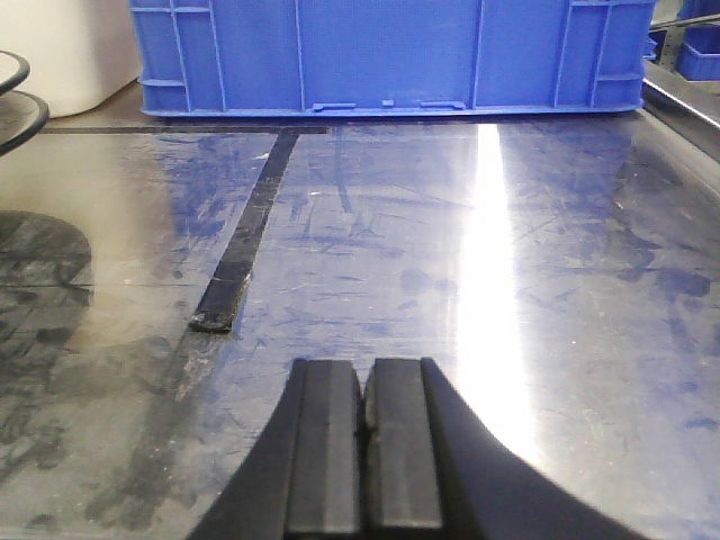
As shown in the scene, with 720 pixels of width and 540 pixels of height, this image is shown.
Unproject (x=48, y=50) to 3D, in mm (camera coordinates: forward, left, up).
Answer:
(464, 259, 168)

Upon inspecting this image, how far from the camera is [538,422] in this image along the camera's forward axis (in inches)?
8.08

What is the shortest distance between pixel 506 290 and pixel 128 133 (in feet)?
1.149

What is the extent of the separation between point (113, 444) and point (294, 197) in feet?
0.652

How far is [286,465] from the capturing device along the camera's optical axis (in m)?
0.083

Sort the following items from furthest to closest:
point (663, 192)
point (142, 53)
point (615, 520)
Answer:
point (142, 53) > point (663, 192) > point (615, 520)

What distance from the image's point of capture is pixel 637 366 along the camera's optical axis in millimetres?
230

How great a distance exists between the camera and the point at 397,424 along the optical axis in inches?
3.62

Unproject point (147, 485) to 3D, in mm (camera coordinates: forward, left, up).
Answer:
(184, 70, -76)

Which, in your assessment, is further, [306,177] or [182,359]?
[306,177]

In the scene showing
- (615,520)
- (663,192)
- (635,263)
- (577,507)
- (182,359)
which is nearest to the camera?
(577,507)

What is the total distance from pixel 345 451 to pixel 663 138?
44.6cm

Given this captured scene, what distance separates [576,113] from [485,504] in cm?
47.5

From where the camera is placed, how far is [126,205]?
358mm

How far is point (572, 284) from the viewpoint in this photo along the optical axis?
0.910ft

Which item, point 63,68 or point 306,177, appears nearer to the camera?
point 306,177

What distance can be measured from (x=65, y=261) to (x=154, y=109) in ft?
0.728

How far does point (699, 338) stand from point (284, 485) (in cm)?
22.8

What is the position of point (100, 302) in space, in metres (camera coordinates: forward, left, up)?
(0.270, 0.126, -0.023)

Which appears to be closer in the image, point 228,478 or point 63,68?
point 228,478

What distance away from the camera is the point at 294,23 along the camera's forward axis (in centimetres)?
43.9

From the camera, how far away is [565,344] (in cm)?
24.0

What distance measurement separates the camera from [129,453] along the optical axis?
0.195 meters
